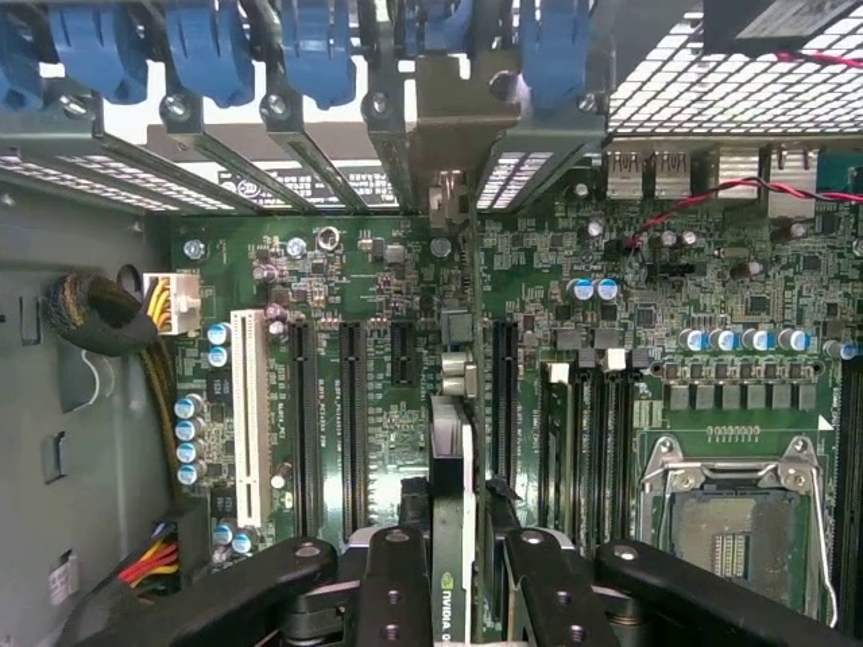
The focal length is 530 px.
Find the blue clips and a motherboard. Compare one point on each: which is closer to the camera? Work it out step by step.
Blue clips: at (209, 46), depth ≈ 8.9 cm
Motherboard: at (364, 271), depth ≈ 21.6 cm
Depths: 8.9 < 21.6
Answer: blue clips
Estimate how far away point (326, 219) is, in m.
0.215
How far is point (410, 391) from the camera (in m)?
0.219
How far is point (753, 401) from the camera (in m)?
0.214
